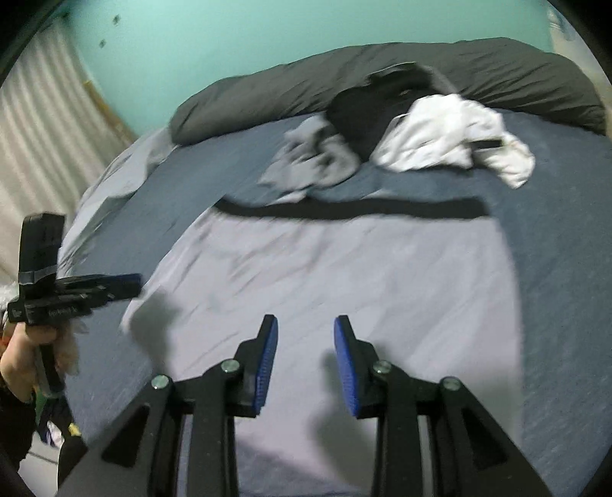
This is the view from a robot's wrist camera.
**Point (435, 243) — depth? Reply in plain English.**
Point (435, 243) has a depth from the camera of 23.7 centimeters.

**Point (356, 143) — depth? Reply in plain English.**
Point (356, 143) has a depth from the camera of 38.0 centimeters.

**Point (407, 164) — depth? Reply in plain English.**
Point (407, 164) has a depth from the camera of 34.5 centimeters.

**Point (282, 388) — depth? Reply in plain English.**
Point (282, 388) has a depth from the camera of 19.7 centimeters.

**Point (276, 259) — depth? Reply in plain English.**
Point (276, 259) has a depth from the camera of 30.8 centimeters.

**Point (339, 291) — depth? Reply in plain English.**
Point (339, 291) has a depth from the camera of 25.1 centimeters.

